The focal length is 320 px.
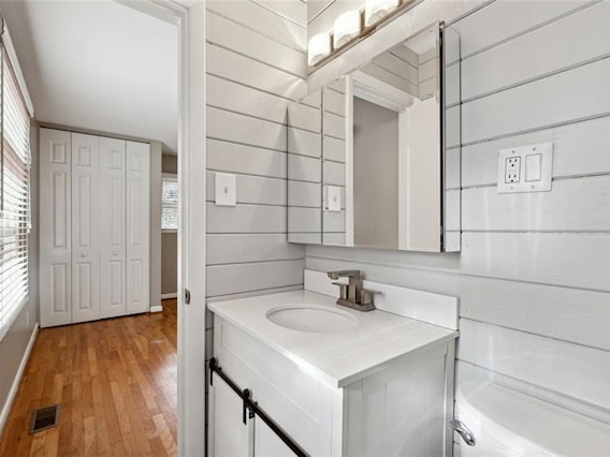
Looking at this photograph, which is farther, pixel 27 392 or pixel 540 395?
pixel 27 392

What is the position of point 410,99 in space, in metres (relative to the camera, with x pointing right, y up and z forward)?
(0.36, 0.44, 1.06)

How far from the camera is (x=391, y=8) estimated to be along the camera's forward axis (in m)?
1.18

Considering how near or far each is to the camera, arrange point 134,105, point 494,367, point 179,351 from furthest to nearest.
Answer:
point 134,105 > point 179,351 > point 494,367

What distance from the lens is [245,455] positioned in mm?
1047

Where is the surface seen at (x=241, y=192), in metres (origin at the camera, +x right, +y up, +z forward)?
(-0.28, 0.16, 1.41)

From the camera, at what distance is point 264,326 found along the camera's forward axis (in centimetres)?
103

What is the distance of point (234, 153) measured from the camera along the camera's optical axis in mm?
1387

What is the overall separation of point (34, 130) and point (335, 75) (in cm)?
366

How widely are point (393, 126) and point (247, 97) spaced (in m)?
0.67

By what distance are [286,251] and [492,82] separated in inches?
41.7

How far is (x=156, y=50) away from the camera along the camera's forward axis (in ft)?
7.29

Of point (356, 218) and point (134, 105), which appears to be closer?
point (356, 218)

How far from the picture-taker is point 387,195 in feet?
3.89

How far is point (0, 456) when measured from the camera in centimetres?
175

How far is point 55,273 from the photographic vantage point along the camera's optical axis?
146 inches

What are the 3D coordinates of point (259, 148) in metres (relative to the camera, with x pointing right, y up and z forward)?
(-0.21, 0.36, 1.46)

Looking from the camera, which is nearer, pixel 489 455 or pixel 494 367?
pixel 489 455

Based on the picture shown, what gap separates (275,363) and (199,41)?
1.24 m

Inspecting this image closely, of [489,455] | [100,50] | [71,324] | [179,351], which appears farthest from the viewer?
[71,324]

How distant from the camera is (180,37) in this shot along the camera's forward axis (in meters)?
1.31

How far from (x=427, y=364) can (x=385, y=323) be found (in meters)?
0.19

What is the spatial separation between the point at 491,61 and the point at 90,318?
4.65 m
